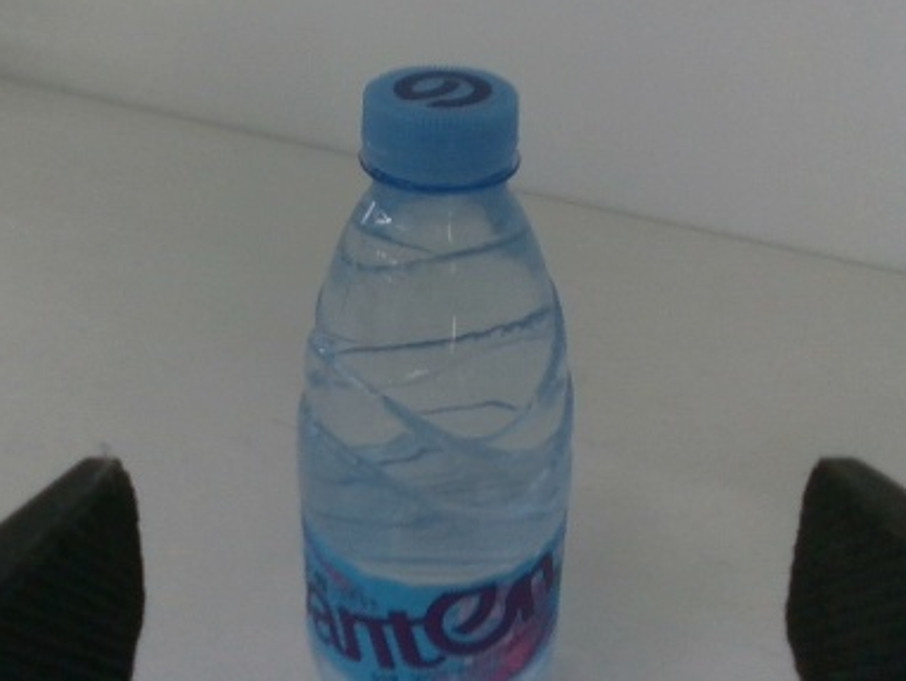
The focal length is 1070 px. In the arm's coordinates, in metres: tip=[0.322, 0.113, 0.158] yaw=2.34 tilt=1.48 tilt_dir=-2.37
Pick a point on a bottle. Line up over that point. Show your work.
Bottle: pixel (439, 385)
Spot straight below the gripper: below the image
Gap right in the image ≈ 0.000 m
Gap up in the image ≈ 0.095 m
Image right, in the arm's axes = (cos(yaw), sin(yaw)) = (cos(2.34), sin(2.34)) = (-0.696, 0.718)
Image up, in the arm's axes = (-sin(yaw), cos(yaw)) = (-0.718, -0.696)
Move = gap right × image right + gap up × image up = 0.000 × (-0.696, 0.718) + 0.095 × (-0.718, -0.696) = (-0.068, -0.066) m
New position = tip + move = (0.322, 0.113) + (-0.068, -0.066) = (0.254, 0.047) m
Distance to move = √((-0.068)² + (-0.066)²) = 0.095 m
Already lined up (within 0.02 m)? 0.095 ≥ 0.02, so no
